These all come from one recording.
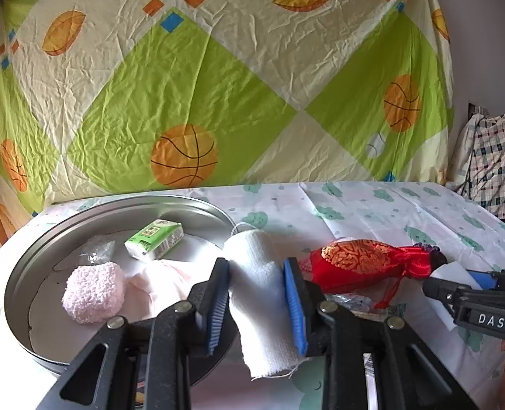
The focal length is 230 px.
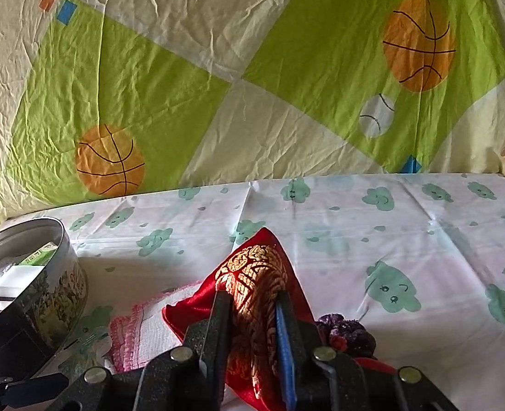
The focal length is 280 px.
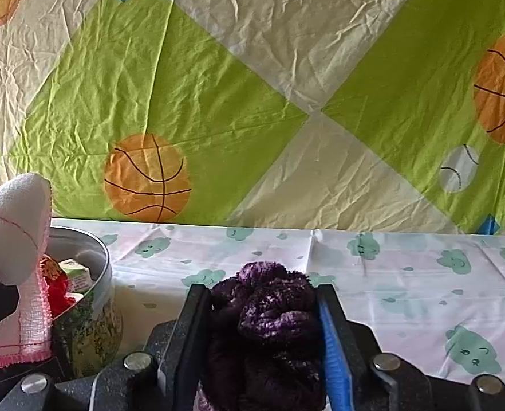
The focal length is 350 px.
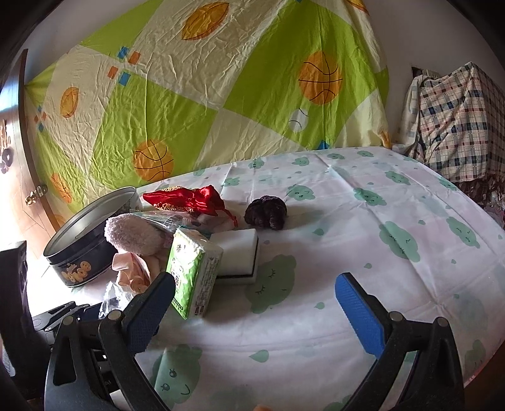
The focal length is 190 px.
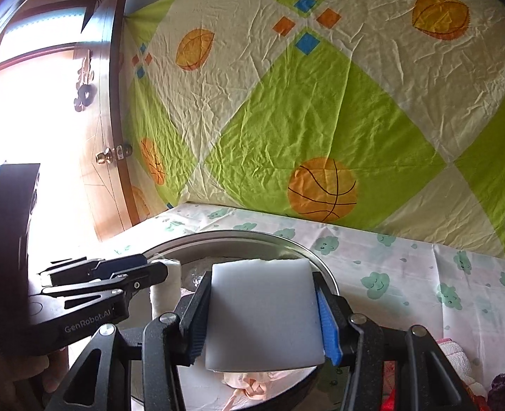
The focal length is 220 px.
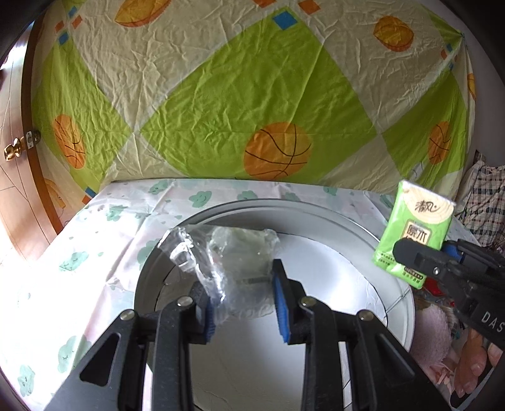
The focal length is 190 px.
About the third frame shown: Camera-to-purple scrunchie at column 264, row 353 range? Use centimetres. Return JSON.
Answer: {"estimate_cm": 10.0}
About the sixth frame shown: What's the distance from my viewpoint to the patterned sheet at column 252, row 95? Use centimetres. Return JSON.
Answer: {"estimate_cm": 31.3}
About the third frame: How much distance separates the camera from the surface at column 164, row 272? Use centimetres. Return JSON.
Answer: {"estimate_cm": 40.2}
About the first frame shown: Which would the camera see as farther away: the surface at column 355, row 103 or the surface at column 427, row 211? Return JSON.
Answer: {"estimate": "surface at column 355, row 103"}
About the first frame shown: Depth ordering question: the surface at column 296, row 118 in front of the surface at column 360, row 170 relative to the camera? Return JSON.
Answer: {"estimate": true}
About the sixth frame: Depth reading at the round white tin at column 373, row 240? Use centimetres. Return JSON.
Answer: {"estimate_cm": 20.3}
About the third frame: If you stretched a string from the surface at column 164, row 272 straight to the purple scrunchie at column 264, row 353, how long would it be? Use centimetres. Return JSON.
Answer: {"estimate_cm": 32.2}
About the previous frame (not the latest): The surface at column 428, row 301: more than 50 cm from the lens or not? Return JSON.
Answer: {"estimate": false}
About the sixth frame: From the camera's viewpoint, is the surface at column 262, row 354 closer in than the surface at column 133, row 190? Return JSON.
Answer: {"estimate": true}
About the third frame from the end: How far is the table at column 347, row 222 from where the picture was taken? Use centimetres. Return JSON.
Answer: {"estimate_cm": 22.5}
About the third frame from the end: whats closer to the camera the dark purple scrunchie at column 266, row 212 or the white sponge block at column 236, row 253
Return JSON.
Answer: {"estimate": "white sponge block"}
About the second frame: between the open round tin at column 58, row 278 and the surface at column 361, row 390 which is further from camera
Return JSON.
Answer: {"estimate": "open round tin at column 58, row 278"}
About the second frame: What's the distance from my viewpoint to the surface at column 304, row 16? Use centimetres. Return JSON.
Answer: {"estimate_cm": 33.0}
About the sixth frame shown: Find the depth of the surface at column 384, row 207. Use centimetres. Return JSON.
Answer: {"estimate_cm": 39.7}
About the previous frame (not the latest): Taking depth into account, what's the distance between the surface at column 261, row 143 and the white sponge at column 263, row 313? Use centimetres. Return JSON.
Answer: {"estimate_cm": 38.9}
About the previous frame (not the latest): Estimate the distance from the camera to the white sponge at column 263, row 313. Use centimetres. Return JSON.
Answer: {"estimate_cm": 9.1}
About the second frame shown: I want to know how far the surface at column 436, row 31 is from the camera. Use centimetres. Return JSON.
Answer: {"estimate_cm": 30.8}
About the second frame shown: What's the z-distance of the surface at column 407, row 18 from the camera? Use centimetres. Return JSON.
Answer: {"estimate_cm": 30.9}
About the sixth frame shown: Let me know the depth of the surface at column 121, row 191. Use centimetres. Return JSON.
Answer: {"estimate_cm": 40.3}
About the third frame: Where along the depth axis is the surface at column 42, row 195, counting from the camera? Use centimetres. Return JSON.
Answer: {"estimate_cm": 15.8}
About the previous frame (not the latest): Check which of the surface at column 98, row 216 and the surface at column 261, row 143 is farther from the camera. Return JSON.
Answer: {"estimate": "surface at column 98, row 216"}
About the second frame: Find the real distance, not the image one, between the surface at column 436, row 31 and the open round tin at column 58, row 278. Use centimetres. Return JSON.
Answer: {"estimate_cm": 58.0}
